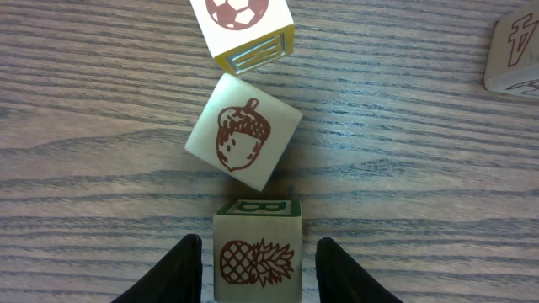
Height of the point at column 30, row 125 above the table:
0 mm
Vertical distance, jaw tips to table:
26 mm
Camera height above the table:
120 mm
